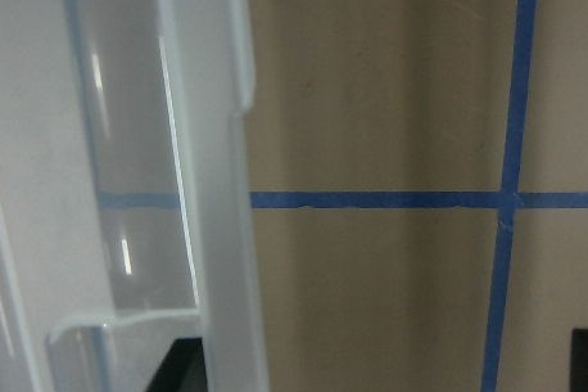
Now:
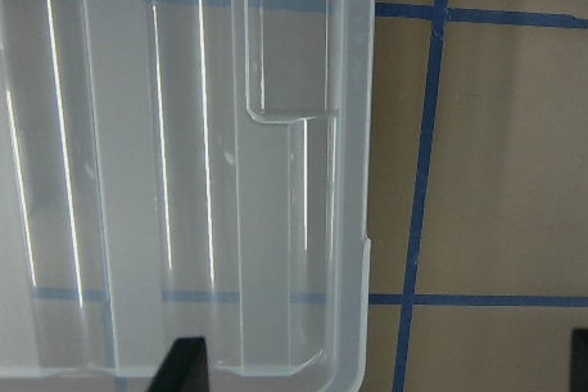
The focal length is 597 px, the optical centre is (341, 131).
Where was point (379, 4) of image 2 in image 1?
[422, 193]
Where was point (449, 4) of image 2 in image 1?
[521, 188]
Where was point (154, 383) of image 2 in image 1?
on the gripper
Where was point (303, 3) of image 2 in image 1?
[329, 200]
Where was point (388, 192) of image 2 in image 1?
out of view
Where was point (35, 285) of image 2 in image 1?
out of view
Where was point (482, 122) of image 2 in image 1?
[564, 325]
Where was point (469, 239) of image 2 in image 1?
out of view
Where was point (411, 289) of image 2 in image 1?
out of view
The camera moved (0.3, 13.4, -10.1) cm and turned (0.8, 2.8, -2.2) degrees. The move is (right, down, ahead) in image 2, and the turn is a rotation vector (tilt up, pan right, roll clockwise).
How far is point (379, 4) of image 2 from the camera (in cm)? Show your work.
Match in image 1: (422, 193)
Lens distortion: small
With the camera's turn undone = (422, 193) rotated by (-0.8, -2.8, 2.2) degrees = (390, 204)
Disparity in y = 204 - 4 = 200 px
Pixels from centre = 204 - 131 = 73 px
Depth = (focal length * move down - pixels from centre * move ahead) / disparity = (597 * 13.4 - 73 * (-10.1)) / 200 = (7999.8 - (-737.3)) / 200 = 8737.1 / 200 = 43.7 cm
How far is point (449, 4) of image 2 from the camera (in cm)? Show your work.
Match in image 1: (521, 188)
Lens distortion: small
With the camera's turn undone = (521, 188) rotated by (-0.8, -2.8, 2.2) degrees = (487, 202)
Disparity in y = 202 - 4 = 198 px
Pixels from centre = 202 - 131 = 71 px
Depth = (focal length * move down - pixels from centre * move ahead) / disparity = (597 * 13.4 - 71 * (-10.1)) / 198 = (7999.8 - (-717.1)) / 198 = 8716.9 / 198 = 44.0 cm
